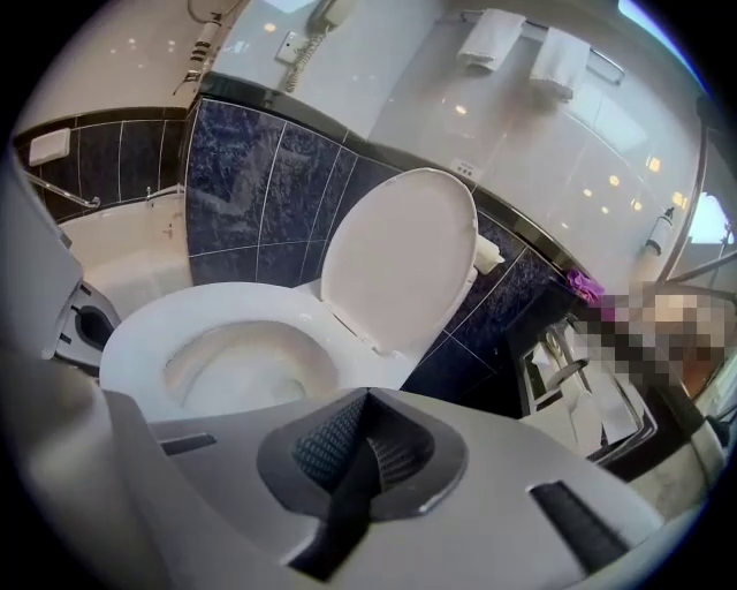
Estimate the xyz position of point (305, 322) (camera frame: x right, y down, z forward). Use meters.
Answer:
(-0.167, 0.058, 0.435)

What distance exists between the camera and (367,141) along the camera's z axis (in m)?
0.55

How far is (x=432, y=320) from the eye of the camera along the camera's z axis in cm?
38.2

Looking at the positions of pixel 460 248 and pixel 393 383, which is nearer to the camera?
pixel 460 248

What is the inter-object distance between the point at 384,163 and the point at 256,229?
0.52m

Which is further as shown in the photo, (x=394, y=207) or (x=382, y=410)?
(x=394, y=207)

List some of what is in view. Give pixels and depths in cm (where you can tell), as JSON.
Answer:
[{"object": "lid", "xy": [397, 259], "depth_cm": 40.7}, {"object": "seat", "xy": [151, 334]}]

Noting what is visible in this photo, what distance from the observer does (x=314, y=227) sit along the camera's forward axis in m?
0.70

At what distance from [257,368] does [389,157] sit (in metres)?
0.82

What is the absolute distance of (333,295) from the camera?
0.49m

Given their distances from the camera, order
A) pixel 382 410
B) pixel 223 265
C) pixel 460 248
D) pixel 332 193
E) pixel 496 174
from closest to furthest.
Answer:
pixel 382 410
pixel 460 248
pixel 496 174
pixel 223 265
pixel 332 193

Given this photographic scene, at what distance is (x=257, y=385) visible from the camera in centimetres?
40.0

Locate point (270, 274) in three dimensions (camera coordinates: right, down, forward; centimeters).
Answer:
(-42.0, -10.5, 67.1)

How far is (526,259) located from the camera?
41.4 cm

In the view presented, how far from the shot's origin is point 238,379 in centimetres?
35.9

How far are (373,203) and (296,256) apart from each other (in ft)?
1.53

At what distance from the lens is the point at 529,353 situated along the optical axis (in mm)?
319

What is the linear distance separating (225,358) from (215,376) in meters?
0.05
